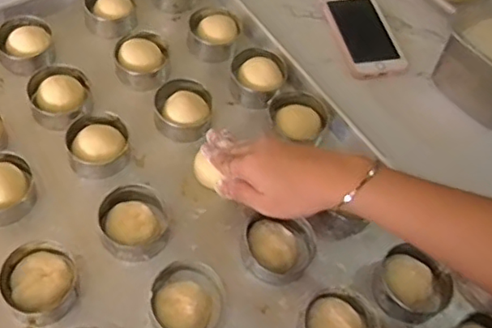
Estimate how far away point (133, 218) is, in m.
0.527
